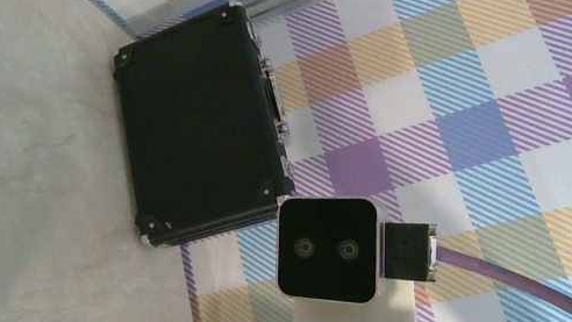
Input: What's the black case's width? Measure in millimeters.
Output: 217
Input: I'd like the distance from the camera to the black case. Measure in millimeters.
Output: 597
